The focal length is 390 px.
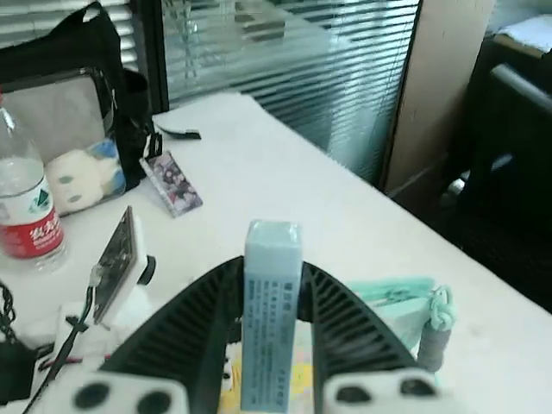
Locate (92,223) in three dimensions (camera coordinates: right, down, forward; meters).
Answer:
(-0.266, 0.023, 0.543)

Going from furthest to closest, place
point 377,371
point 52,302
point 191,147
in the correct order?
point 191,147
point 52,302
point 377,371

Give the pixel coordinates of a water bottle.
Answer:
(26, 208)

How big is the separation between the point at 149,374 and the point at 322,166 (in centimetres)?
63.1

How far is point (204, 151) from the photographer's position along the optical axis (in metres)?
0.695

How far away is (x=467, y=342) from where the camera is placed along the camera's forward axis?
0.477m

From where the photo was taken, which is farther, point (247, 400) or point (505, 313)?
point (505, 313)

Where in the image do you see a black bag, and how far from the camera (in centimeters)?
(73, 96), 48.4 centimeters

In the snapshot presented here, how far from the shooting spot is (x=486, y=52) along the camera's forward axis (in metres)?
1.238

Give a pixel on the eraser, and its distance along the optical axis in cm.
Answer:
(272,311), 12.9 cm

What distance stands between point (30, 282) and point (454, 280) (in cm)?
53.9

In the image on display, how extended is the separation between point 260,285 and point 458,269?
503 mm

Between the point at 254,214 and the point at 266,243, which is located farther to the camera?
the point at 254,214

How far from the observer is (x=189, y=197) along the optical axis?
59.4 cm

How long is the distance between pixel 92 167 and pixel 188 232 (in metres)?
0.156

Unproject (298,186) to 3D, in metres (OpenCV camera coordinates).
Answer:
(0.025, -0.035, 0.647)

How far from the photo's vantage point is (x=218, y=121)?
0.769 m

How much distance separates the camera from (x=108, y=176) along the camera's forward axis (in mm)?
554

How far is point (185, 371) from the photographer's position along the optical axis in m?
0.081

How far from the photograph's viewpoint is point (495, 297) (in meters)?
0.529
